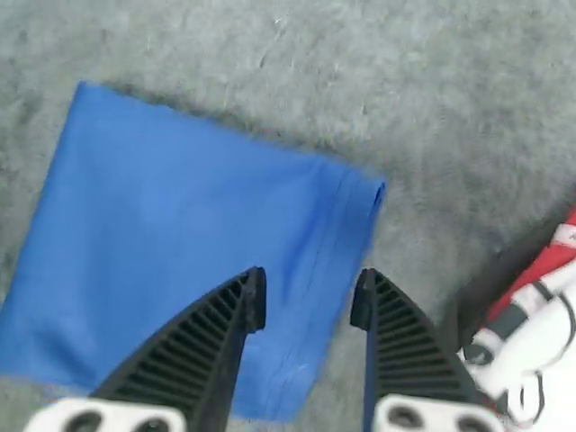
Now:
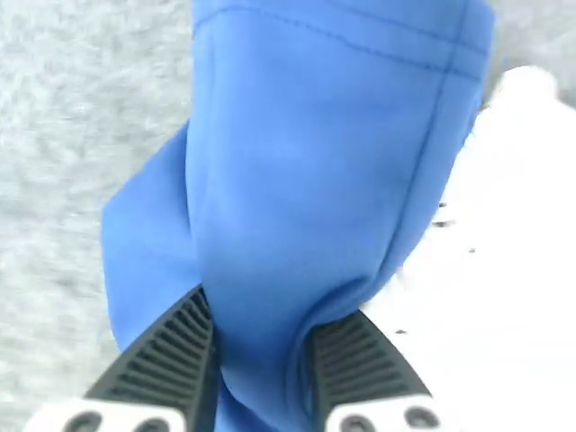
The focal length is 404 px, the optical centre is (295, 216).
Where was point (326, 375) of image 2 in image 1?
on the gripper
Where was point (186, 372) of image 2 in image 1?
on the gripper
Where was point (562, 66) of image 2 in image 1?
out of view
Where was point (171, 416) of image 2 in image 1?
on the gripper
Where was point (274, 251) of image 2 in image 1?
out of view
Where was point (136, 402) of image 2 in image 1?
on the gripper
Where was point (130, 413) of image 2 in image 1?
on the gripper
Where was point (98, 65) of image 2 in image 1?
out of view
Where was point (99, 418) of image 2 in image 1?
on the gripper
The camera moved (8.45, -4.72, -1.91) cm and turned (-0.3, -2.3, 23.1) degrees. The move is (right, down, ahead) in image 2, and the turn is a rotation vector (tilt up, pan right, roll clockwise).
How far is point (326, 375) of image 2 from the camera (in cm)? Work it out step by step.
Same point in image 1: it moves with the camera, so can't triangulate
Estimated depth ≈ 9.0 cm
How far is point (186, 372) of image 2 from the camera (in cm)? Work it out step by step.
Same point in image 1: it moves with the camera, so can't triangulate
Estimated depth ≈ 9.0 cm
